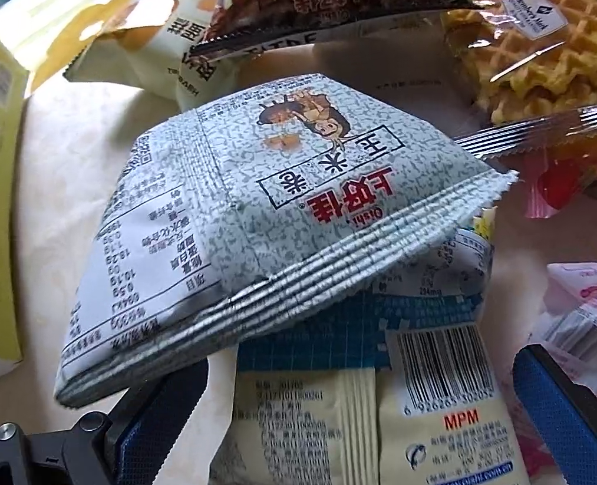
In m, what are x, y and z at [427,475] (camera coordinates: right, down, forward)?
(0.028, 0.055, 0.068)

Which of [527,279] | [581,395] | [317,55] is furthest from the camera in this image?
[317,55]

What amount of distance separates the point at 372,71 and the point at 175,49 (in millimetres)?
103

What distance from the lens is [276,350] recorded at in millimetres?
89

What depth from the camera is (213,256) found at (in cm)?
7.6

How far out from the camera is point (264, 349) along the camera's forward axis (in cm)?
9.0

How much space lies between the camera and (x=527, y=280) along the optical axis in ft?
0.435

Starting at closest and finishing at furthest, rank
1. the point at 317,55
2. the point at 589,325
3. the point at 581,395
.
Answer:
1. the point at 581,395
2. the point at 589,325
3. the point at 317,55

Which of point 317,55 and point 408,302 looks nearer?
point 408,302

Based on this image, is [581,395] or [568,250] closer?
[581,395]

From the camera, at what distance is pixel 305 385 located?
8.4cm

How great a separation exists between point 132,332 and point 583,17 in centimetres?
21.7

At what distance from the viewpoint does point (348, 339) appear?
0.085 metres

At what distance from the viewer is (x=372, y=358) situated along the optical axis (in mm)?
82

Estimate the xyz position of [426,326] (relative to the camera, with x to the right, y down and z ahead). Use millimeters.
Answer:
(32, 21, 85)

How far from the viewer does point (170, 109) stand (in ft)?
0.604

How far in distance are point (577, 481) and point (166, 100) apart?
237 mm

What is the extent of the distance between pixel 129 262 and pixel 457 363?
0.274 feet

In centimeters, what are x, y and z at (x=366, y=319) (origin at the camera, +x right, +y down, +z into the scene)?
(1.6, 1.9, 8.6)

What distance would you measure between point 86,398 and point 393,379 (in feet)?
0.246

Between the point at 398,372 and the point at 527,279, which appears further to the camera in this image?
the point at 527,279

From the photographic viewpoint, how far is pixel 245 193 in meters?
0.083

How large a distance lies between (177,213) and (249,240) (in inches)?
0.84
